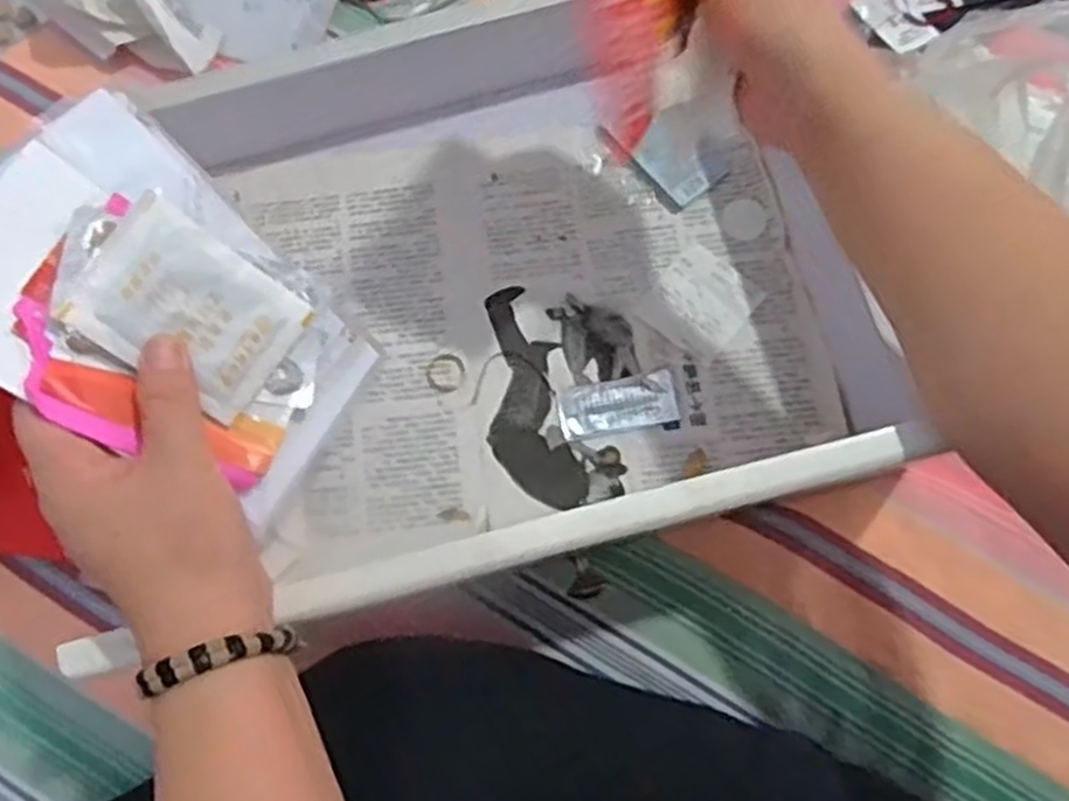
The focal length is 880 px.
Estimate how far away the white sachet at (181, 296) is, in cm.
35.5
